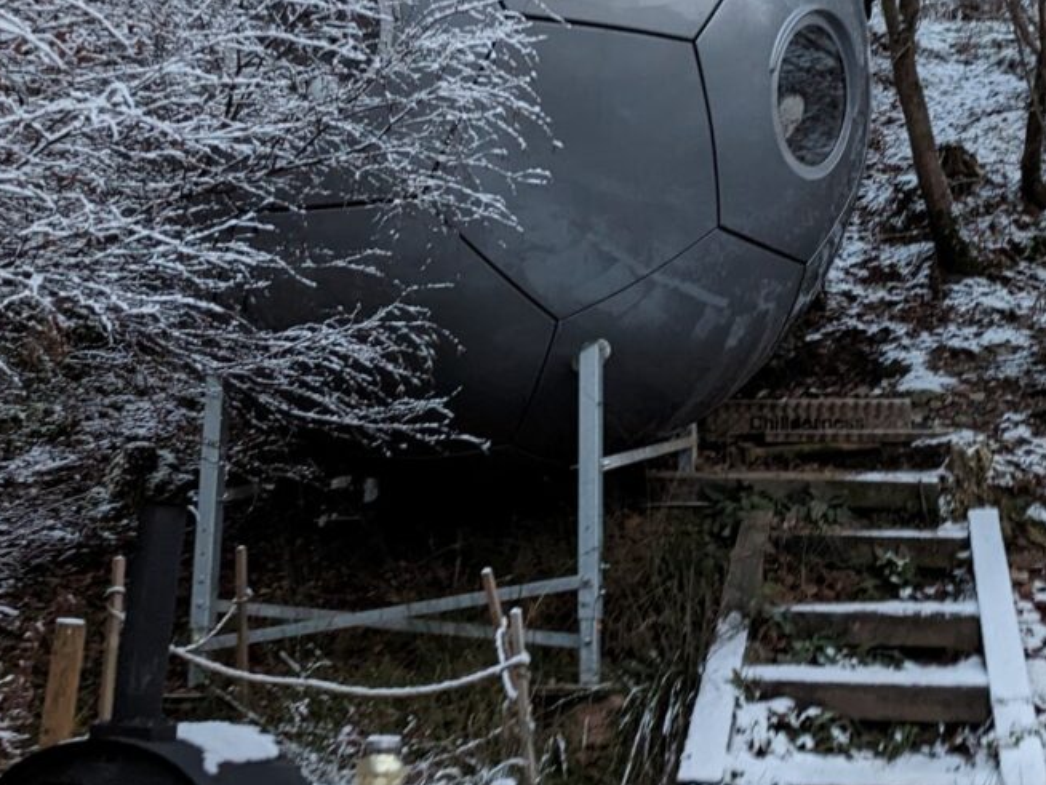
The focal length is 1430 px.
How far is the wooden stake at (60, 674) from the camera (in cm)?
428.5
